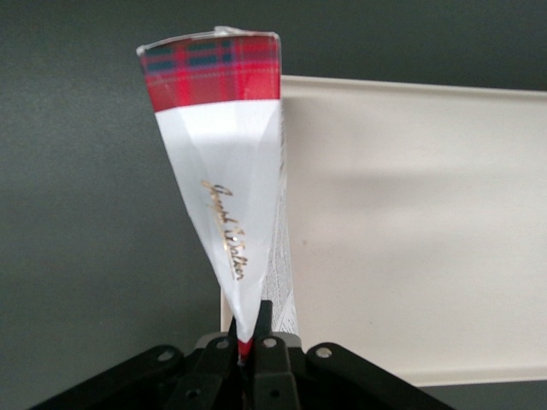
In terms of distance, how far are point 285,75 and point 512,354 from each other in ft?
1.11

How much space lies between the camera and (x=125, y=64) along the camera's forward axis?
0.23m

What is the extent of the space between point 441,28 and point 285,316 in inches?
9.83

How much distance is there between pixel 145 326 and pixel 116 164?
0.13 m

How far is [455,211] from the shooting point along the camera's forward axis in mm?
285

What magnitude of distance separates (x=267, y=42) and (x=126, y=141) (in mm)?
168

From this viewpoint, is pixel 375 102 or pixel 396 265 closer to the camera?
pixel 375 102

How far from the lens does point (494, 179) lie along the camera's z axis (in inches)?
11.16

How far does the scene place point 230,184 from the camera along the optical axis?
0.12 m

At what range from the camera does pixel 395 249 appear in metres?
0.28

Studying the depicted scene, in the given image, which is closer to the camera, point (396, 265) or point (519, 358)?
point (396, 265)

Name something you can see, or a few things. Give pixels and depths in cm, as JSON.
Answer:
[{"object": "tray", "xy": [410, 214], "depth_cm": 28.0}, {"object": "red cookie box", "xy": [218, 171], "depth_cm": 11.6}]

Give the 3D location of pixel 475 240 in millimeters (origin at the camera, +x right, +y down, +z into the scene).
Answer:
(178, 28, 293)

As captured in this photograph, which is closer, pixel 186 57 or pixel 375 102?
pixel 186 57

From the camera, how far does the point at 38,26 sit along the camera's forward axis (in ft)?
0.73

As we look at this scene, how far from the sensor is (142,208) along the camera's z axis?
0.829 feet

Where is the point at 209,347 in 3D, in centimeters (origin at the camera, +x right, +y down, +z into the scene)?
(-2.3, 4.9, 11.7)

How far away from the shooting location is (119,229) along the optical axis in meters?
0.25
